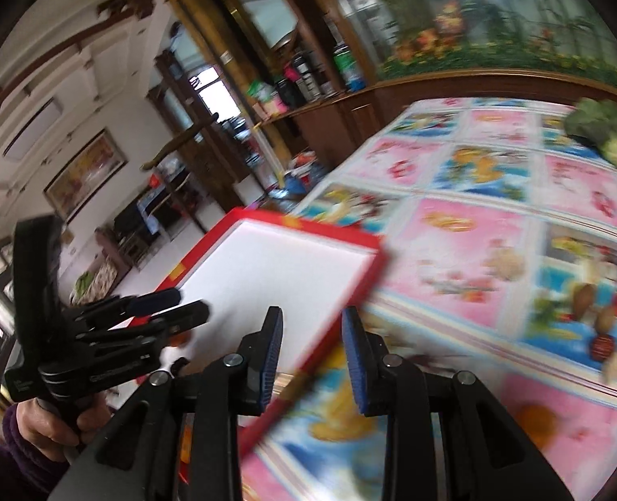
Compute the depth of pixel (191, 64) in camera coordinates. 341.0 centimetres.
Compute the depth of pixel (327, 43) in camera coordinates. 112.5 centimetres.
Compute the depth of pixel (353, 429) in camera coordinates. 12.9 centimetres.
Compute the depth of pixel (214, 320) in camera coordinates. 25.5 centimetres.
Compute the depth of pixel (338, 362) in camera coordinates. 17.3 centimetres.
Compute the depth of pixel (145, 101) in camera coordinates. 343.9 centimetres.
